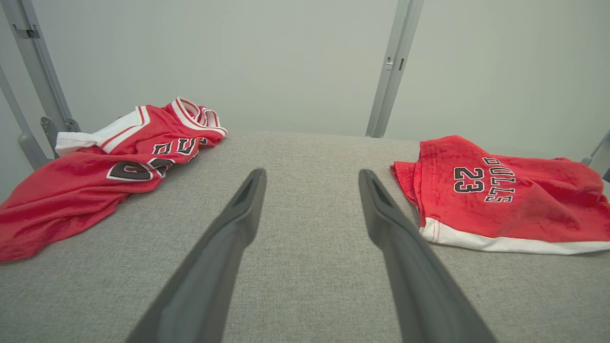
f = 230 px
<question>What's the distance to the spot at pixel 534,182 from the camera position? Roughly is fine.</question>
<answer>About 11 in</answer>
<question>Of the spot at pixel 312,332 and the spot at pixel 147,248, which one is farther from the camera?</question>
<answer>The spot at pixel 147,248</answer>
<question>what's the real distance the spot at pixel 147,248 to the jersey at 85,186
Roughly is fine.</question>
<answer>About 4 in</answer>
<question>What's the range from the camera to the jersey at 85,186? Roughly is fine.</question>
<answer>About 9 in</answer>
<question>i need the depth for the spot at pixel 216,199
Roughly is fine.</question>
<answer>About 11 in</answer>
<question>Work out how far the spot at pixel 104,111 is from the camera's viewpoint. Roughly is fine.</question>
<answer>About 28 in</answer>
